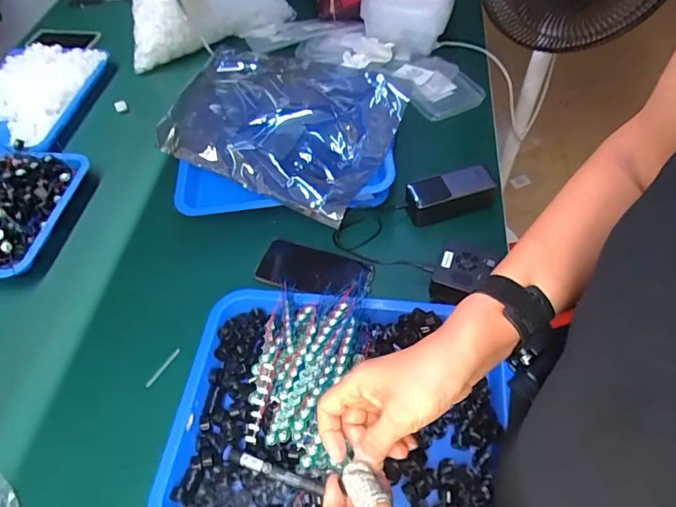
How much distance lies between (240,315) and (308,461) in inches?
8.57

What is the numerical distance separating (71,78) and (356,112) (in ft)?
1.96

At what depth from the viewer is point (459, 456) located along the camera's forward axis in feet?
1.68

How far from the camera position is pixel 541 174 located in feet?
5.28

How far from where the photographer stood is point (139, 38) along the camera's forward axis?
2.894 feet

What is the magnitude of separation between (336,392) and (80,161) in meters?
0.66

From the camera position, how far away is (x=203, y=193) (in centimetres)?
69.1

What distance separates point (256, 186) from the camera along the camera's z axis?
0.69 meters

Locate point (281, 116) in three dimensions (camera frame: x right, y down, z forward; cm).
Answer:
(-8.5, -20.8, 69.8)

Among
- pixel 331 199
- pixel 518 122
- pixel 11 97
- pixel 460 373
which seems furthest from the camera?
pixel 518 122

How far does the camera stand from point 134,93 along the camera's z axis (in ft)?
2.98

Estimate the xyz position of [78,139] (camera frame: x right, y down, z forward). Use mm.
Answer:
(-470, -206, 836)

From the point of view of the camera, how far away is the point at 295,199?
0.66m

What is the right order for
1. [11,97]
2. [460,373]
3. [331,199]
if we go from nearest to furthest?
[460,373] < [331,199] < [11,97]

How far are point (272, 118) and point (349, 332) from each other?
13.60 inches

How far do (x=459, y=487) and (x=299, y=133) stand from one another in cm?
52.5

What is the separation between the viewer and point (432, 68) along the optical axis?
90.6 centimetres

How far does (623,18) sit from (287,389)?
772 mm

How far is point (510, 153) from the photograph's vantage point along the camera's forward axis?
3.666 ft

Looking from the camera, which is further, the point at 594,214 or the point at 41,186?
the point at 41,186

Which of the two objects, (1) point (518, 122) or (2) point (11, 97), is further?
(1) point (518, 122)

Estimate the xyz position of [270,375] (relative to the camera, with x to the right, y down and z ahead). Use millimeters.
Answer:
(-79, 142, 538)

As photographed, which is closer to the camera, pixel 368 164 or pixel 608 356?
pixel 608 356
